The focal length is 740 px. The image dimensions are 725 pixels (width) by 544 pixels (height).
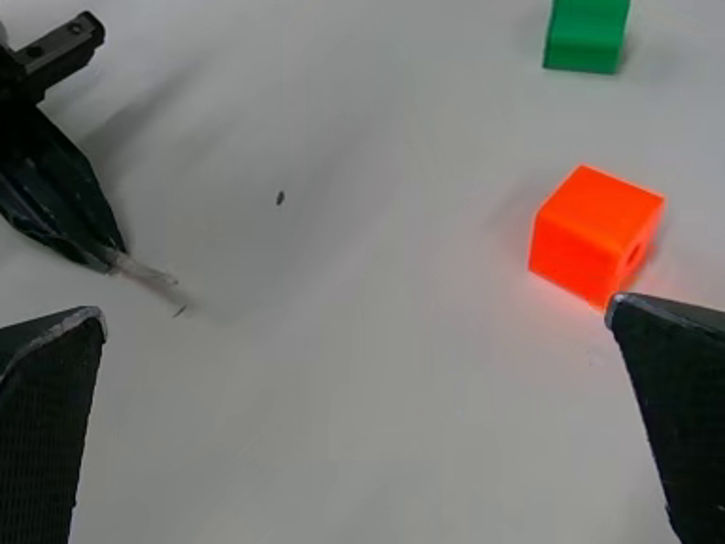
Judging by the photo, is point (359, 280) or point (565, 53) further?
point (565, 53)

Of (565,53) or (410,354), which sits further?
(565,53)

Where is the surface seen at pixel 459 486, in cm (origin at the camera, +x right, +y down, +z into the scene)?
(2.6, 5.9, 20.7)

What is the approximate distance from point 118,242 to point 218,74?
113mm

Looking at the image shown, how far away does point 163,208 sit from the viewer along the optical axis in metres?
0.28

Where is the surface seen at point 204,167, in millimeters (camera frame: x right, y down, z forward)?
(-65, -43, 299)

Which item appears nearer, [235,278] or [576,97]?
[235,278]

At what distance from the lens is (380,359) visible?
234 millimetres

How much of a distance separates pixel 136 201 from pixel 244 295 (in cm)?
7.0

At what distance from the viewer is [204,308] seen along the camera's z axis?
0.25 m

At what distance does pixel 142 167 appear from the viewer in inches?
11.88

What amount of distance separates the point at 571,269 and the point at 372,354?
0.224 feet

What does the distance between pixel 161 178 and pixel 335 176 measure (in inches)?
2.81

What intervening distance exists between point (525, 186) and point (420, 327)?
76mm

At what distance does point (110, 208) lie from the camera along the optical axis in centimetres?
27.3

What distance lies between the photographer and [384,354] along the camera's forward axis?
23.6 cm

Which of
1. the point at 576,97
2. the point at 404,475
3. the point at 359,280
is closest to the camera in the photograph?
the point at 404,475

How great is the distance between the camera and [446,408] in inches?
8.77

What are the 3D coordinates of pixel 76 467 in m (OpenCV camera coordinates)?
(-0.036, 0.025, 0.090)

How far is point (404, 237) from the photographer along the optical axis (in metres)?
0.27

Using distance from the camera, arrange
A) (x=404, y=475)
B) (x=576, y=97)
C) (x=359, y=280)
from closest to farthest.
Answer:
(x=404, y=475) < (x=359, y=280) < (x=576, y=97)

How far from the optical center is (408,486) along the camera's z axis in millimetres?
208
